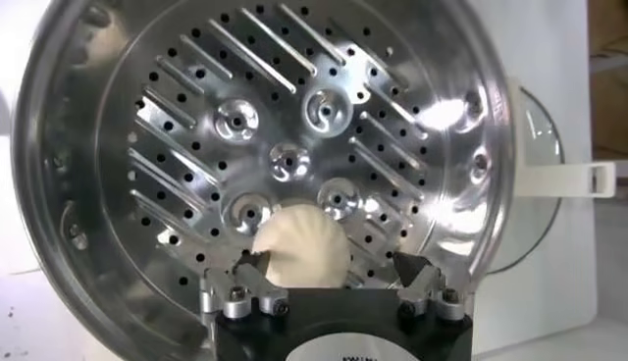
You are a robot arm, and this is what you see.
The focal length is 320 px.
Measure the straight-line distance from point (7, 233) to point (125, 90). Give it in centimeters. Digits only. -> 26.1
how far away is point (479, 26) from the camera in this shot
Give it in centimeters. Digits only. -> 21.1
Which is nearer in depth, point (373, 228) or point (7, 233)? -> point (373, 228)
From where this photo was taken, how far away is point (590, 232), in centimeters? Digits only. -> 54.1
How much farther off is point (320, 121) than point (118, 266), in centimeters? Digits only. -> 4.2
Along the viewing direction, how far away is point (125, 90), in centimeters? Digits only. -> 22.9
